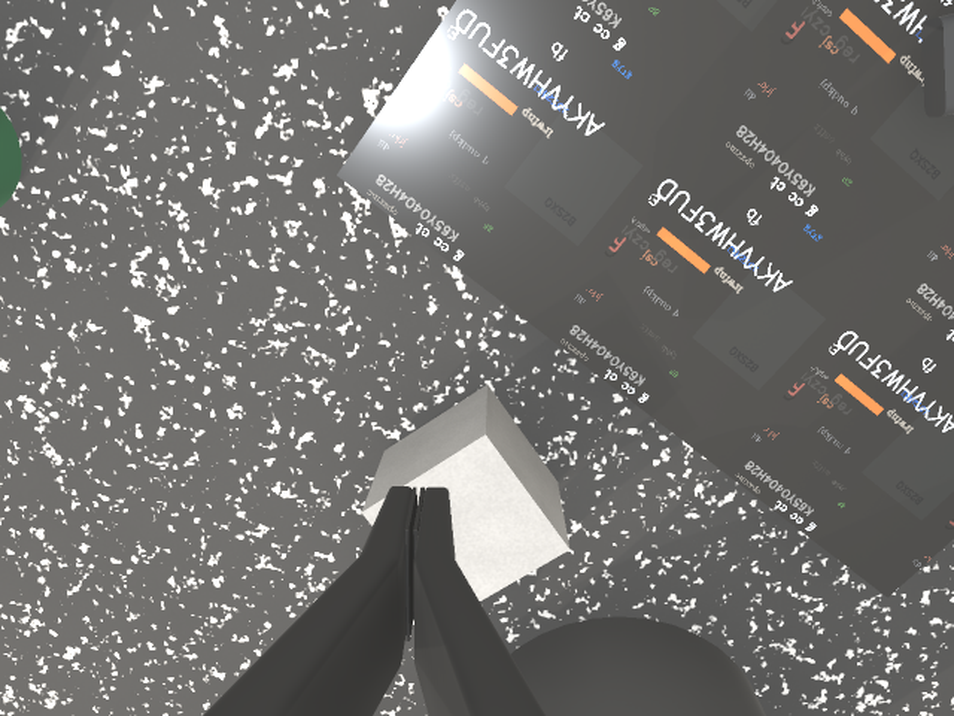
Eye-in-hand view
Operator: Move the end effector until it points at the cube at column 483, row 490 — how far in each direction, sideways and vertical (centimetres)? Reply in plain English.
Robot: In the wrist camera view, aligning the jaws with the cube at column 483, row 490 takes a move of 1.2 cm to the right and 0.0 cm up.
Operator: how far away is the cube at column 483, row 490 from the camera in this shot
(in centimetres) Reply in plain English.
Robot: The camera is separated from the cube at column 483, row 490 by 14.9 cm.
Operator: What's the fingertip-to-target distance if the target is the spot at pixel column 650, row 308 (centimetres)? Reply in plain English.
Robot: The separation between the fingertips and the spot at pixel column 650, row 308 measures 7.2 cm.
Operator: Relative to the hand, does the spot at pixel column 866, row 669 fall on the left or right? Reply in plain English.
Robot: With respect to the fingers, the spot at pixel column 866, row 669 is located on the right.
Operator: What is the distance that the fingertips are from the spot at pixel column 895, row 582 (centimetres)? Reply in plain English.
Robot: Distance from the fingertips to the spot at pixel column 895, row 582: 12.6 cm.
Operator: How far above or below the gripper's pointing line is the spot at pixel column 866, row 669 in the wrist camera image (centimetres)? Reply in plain English.
Robot: According to the wrist camera, the spot at pixel column 866, row 669 sits relative to the claw's center line at 7.1 cm down.
